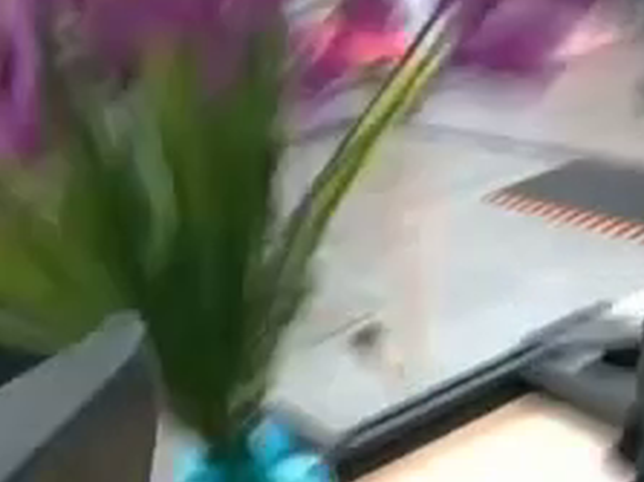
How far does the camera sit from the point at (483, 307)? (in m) 2.71 metres.
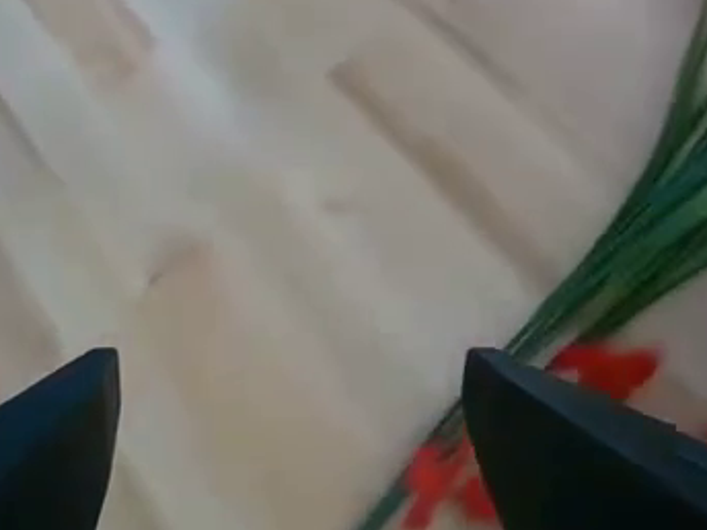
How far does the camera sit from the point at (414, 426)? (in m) 0.26 metres.
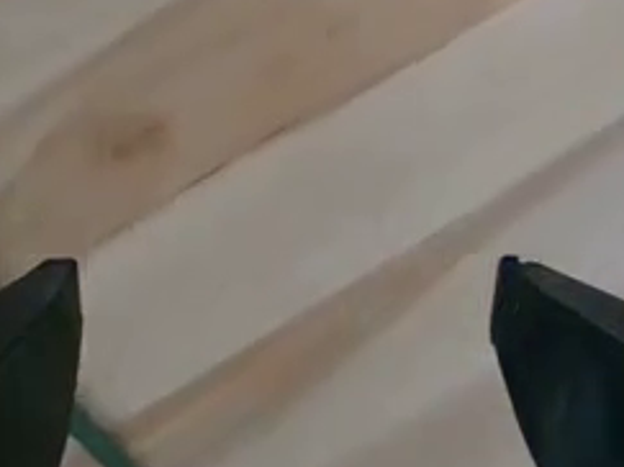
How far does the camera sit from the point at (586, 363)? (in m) 0.09 metres.
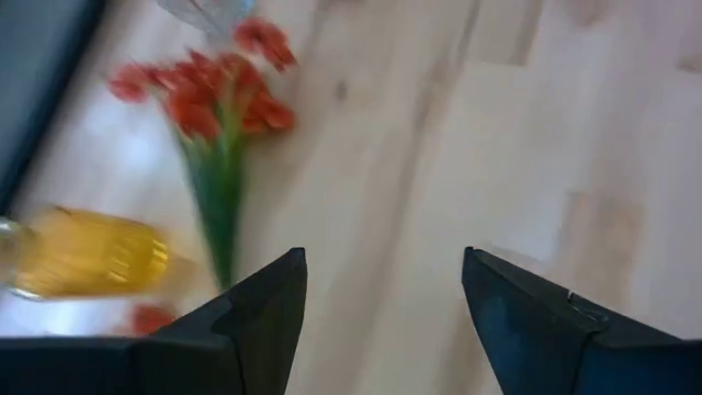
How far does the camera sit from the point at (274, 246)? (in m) 0.27 metres.
